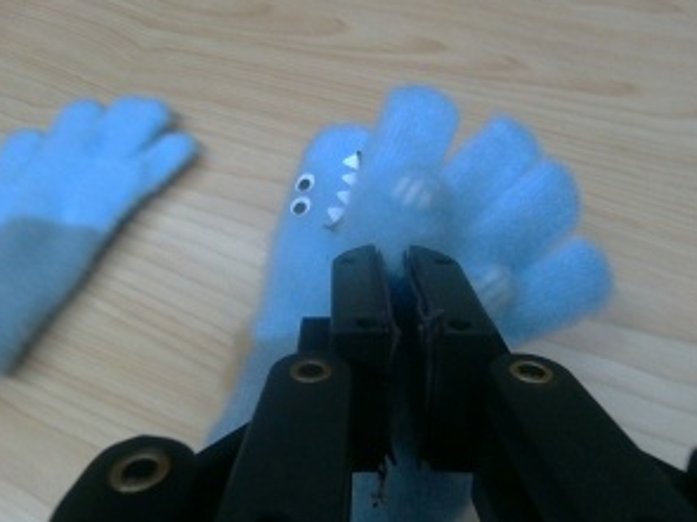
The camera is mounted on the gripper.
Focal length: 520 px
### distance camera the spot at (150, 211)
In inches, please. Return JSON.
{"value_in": 8.2}

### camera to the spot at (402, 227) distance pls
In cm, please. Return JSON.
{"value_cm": 10.7}

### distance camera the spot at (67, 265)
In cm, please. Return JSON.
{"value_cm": 18.5}

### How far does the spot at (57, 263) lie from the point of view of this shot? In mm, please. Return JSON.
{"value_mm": 185}

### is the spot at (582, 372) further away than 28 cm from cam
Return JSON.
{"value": false}

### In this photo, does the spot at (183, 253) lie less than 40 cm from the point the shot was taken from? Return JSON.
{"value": true}

